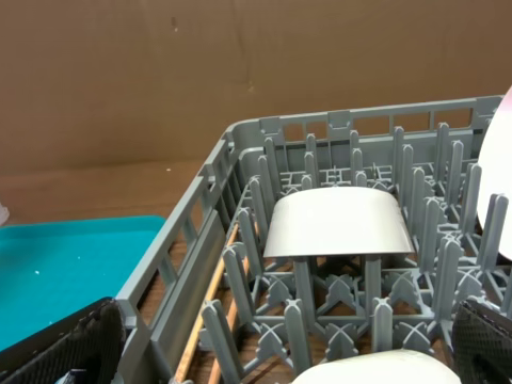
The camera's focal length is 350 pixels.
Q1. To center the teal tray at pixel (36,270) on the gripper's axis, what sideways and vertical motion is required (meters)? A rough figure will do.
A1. The gripper should go 0.31 m to the left and 0.19 m down.

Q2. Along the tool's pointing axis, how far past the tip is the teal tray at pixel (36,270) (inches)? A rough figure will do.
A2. Roughly 10 in ahead of the tips.

